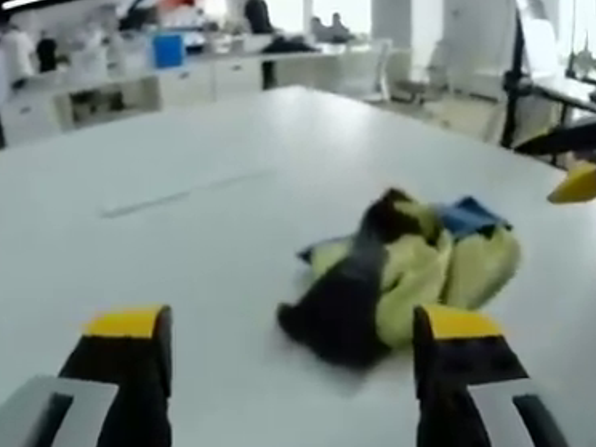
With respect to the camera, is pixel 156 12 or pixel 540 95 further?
pixel 156 12

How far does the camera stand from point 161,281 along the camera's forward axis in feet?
1.099

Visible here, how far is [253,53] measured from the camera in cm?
260.9

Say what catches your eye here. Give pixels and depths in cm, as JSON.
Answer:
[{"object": "thin pale strip", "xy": [185, 193], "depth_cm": 50.2}, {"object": "white table", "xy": [5, 253], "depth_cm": 34.4}]

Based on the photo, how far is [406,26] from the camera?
3.645 metres

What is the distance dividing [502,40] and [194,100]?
13.162 feet

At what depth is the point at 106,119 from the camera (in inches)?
139.91

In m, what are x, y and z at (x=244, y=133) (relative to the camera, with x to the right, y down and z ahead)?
(-0.121, -0.200, 0.739)

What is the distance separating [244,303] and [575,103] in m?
0.745

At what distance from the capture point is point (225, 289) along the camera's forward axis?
329 mm

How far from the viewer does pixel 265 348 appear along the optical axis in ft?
0.877

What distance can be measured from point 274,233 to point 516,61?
801 millimetres

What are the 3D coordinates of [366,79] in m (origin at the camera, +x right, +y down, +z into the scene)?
(0.566, -1.160, 2.558)

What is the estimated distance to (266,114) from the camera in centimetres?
88.6

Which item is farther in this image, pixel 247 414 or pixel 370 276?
pixel 370 276

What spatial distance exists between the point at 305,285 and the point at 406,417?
16.4 cm

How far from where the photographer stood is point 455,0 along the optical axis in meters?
3.729

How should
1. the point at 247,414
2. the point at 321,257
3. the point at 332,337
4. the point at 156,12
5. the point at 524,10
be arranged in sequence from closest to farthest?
1. the point at 247,414
2. the point at 332,337
3. the point at 321,257
4. the point at 524,10
5. the point at 156,12
